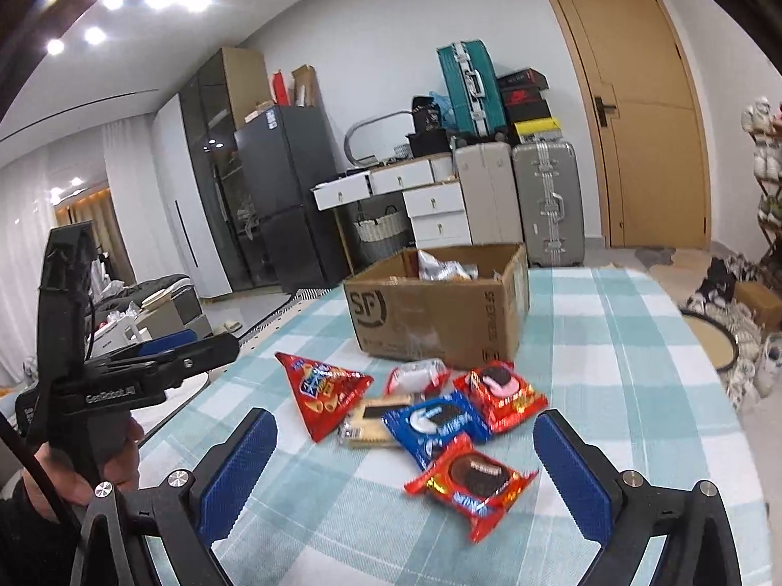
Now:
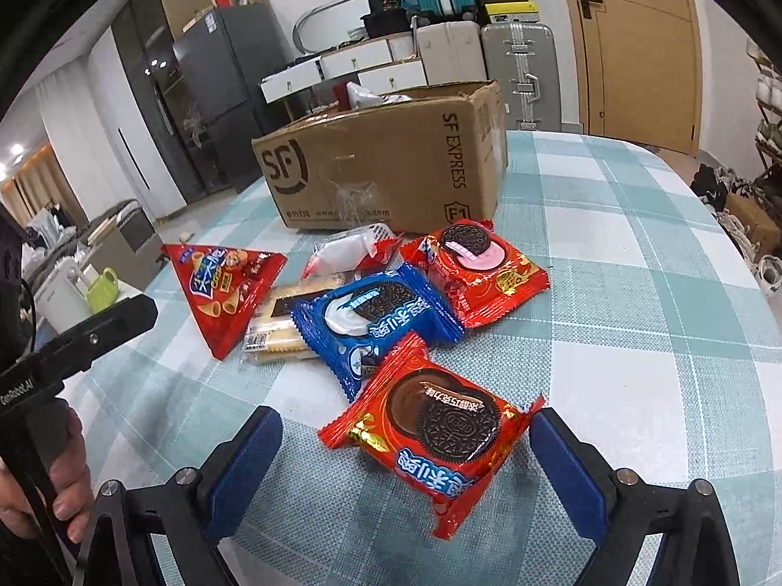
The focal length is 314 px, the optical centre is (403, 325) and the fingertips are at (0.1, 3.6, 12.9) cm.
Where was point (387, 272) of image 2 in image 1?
[445, 396]
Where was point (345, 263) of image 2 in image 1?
[416, 388]
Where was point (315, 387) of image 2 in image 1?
[395, 464]
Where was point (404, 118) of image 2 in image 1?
[458, 291]
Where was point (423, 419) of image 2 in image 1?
[468, 477]
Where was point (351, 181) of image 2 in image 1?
[418, 327]
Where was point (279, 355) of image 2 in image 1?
[368, 443]
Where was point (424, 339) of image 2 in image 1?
[470, 436]
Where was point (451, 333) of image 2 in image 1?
[484, 434]
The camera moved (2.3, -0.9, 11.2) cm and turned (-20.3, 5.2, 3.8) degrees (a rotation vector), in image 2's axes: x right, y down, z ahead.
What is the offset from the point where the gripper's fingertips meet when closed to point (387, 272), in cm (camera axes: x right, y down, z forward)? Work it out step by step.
Match in image 1: (445, 396)
Lens distortion: too large to triangulate
Depth by eye ≈ 17.4 cm
Right of the camera = (x − centre x) × depth / focal length = (387 − 403) × 17.4 / 314 = -0.9 cm
Down from the camera = (y − centre y) × depth / focal length = (272 − 325) × 17.4 / 314 = -2.9 cm
From the fingertips = (right, down, depth) − fingertips = (-0.9, -2.9, 17.4) − (0.1, 3.6, 12.9) = (-1.0, -6.5, 4.5) cm
Would closing now pinch that exact spot? no
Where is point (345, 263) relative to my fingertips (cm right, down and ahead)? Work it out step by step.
Match in image 1: (416, 388)
Lens distortion: small
With the camera's turn undone = (416, 388) rotated by (20.3, -5.2, -3.8) degrees = (388, 275)
Shift in x = 388 − 345 = 43 px
Pixels from centre = 388 − 403 = -15 px
Depth = (focal length × move right − pixels from centre × move ahead) / shift = (314 × 2.3 − (-15) × 11.2) / 43 = (722.2 − (-168)) / 43 = 890.2 / 43 = 20.7 cm
Right of the camera = (x − centre x) × depth / focal length = (345 − 403) × 20.7 / 314 = -3.8 cm
Down from the camera = (y − centre y) × depth / focal length = (263 − 325) × 20.7 / 314 = -4.1 cm
From the fingertips = (right, down, depth) − fingertips = (-3.8, -4.1, 20.7) − (0.1, 3.6, 12.9) = (-3.9, -7.7, 7.8) cm
Would closing now pinch that exact spot? no
